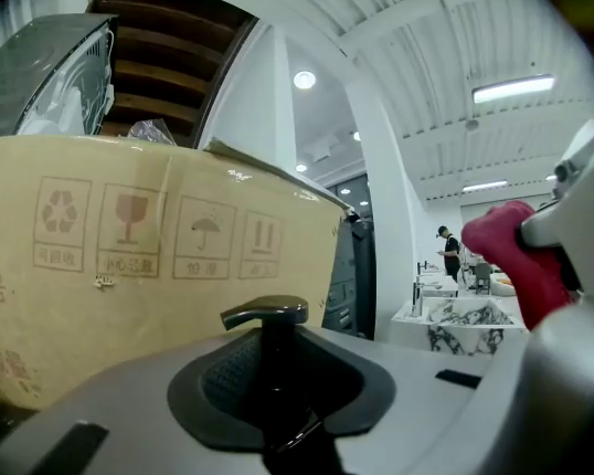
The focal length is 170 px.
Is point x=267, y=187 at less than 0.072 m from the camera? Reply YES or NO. NO
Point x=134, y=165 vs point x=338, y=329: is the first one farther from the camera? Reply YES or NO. NO
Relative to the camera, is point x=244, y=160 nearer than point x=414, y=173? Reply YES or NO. YES
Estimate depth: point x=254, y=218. 0.164 m
